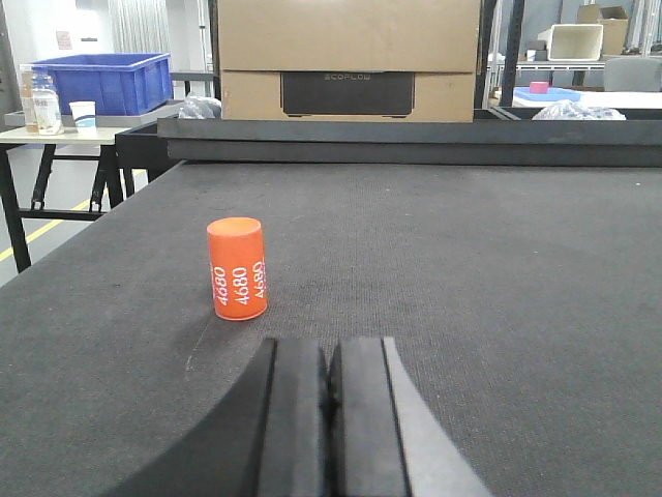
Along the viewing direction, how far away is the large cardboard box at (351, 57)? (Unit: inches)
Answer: 34.9 inches
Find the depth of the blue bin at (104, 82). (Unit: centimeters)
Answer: 146.6 centimeters
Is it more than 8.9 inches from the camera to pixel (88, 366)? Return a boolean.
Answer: true
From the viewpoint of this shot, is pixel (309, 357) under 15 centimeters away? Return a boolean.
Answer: true
